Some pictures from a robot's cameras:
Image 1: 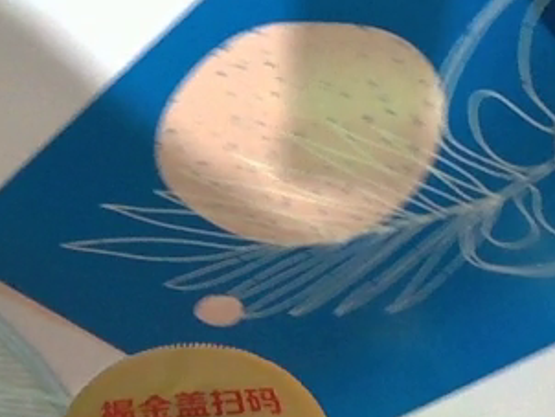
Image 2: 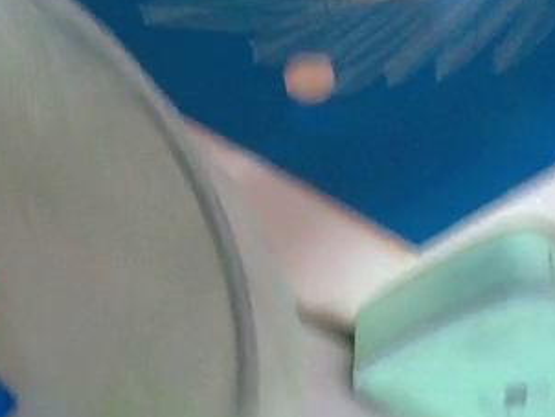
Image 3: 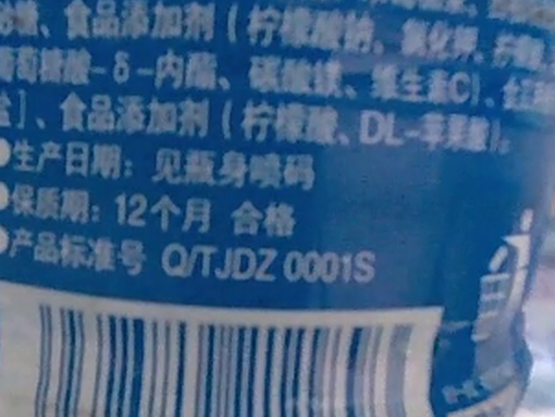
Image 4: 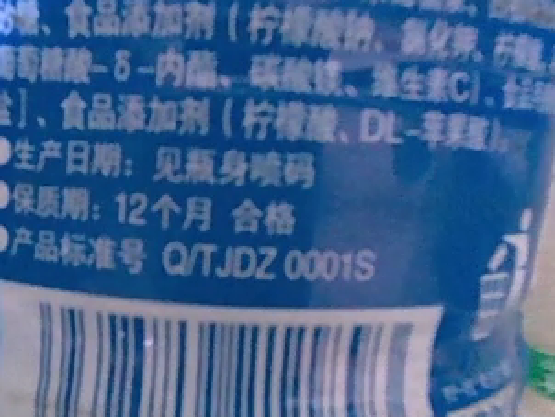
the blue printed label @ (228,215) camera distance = 5.3 cm.
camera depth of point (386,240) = 5.7 cm.
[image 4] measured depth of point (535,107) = 6.6 cm.
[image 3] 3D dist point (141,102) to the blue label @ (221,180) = 0.9 cm.
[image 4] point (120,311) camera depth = 5.3 cm.
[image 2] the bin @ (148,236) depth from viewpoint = 28.7 cm.
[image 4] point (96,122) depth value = 5.2 cm.
